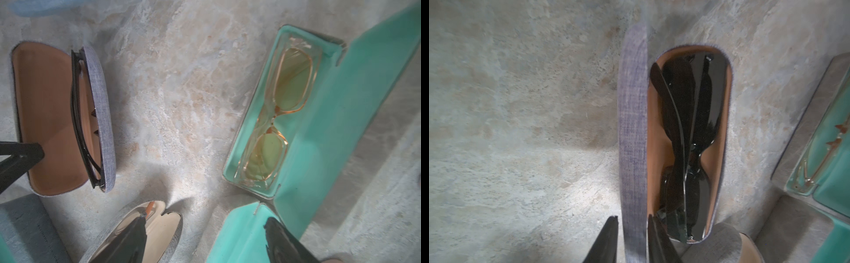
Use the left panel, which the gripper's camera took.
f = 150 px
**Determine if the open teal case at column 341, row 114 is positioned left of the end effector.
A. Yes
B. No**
B

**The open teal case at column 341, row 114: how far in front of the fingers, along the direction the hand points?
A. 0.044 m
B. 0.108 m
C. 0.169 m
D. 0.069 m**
A

